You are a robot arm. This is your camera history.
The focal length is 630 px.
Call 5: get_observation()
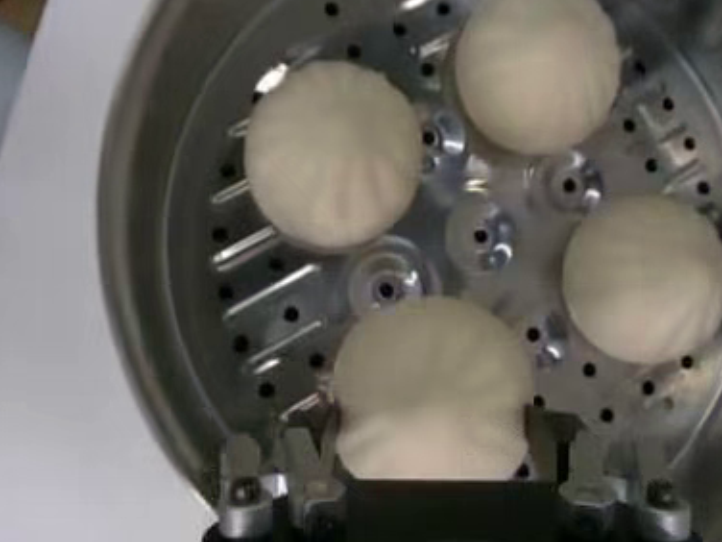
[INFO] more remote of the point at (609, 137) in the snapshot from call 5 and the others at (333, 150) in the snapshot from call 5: the point at (609, 137) in the snapshot from call 5
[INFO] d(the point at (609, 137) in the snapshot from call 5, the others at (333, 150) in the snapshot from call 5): 5 inches
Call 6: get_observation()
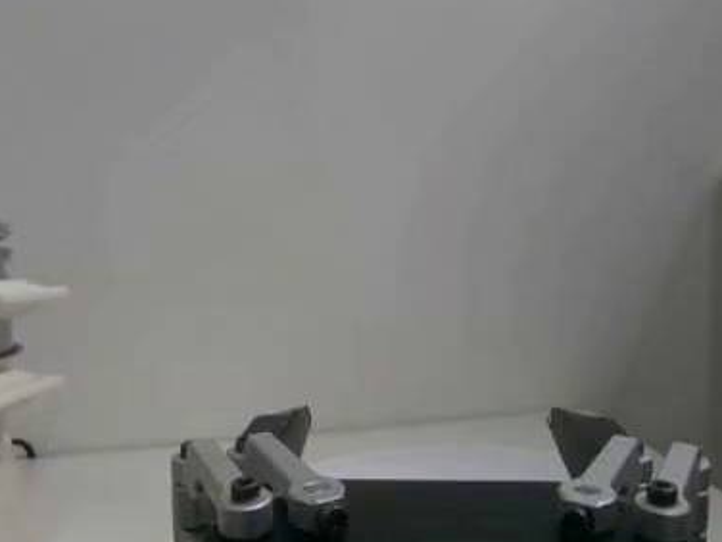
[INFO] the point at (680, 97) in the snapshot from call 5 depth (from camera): 11 inches
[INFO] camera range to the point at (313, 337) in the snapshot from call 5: 11 inches
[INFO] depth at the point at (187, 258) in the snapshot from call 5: 10 inches
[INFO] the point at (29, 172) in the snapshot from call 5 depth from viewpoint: 17 inches
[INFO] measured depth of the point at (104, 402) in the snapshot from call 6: 29 inches
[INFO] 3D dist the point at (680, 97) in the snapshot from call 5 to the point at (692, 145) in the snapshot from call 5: 1 inch
